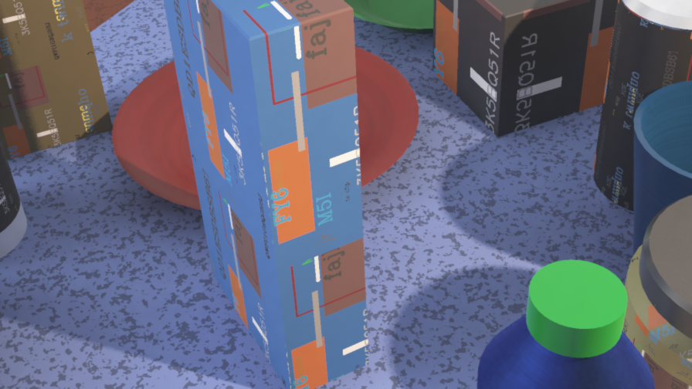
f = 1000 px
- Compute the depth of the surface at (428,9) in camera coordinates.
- 71.0 centimetres
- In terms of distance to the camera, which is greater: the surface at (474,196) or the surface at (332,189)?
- the surface at (474,196)
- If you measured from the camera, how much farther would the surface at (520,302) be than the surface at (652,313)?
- 12.3 centimetres
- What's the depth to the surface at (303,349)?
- 43.5 centimetres
